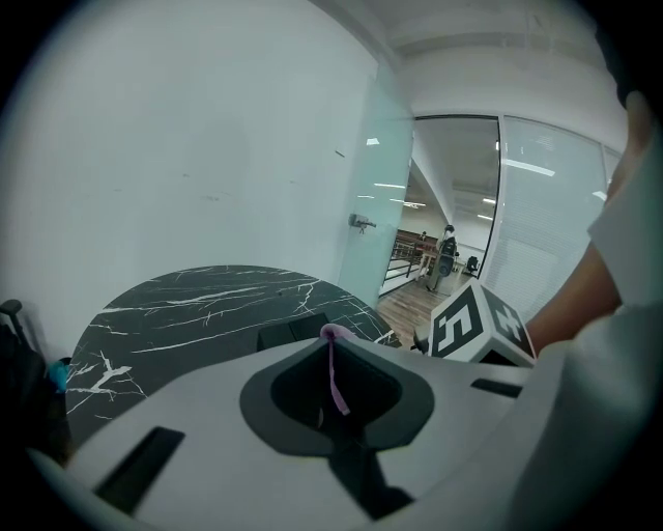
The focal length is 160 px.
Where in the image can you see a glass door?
(377,197)

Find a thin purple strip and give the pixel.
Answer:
[339,398]

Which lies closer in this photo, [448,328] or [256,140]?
[448,328]

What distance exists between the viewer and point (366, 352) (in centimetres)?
8.2

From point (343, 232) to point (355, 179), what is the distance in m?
0.392

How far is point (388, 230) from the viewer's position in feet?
5.070

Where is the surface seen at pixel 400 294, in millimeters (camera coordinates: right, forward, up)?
(1363, 2875, -610)

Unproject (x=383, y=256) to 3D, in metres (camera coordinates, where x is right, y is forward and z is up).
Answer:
(0.574, 1.635, 0.067)

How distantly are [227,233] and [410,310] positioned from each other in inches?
102.67

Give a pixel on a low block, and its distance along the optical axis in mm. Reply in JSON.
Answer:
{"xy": [293, 331], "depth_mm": 220}

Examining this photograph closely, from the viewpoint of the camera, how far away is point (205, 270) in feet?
1.717

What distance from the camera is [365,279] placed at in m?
1.495

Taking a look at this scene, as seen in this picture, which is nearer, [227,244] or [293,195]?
[227,244]

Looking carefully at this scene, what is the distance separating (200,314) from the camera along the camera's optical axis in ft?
1.007

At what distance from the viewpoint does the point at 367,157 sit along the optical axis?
1.027m

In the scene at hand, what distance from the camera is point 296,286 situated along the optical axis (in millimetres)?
579

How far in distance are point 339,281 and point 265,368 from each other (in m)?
1.177

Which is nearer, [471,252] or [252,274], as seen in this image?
[252,274]

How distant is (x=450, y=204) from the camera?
147.25 inches

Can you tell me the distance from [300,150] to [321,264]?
0.697 m
